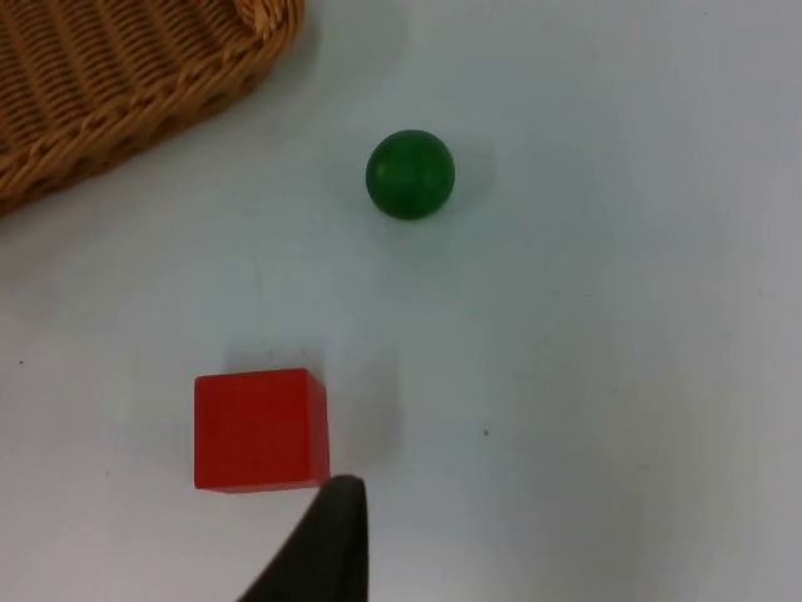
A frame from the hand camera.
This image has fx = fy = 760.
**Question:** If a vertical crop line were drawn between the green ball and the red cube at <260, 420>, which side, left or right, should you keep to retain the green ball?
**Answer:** right

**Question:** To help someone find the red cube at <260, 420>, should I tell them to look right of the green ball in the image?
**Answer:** no

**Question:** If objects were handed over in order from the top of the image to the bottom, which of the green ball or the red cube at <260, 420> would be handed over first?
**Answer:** the green ball

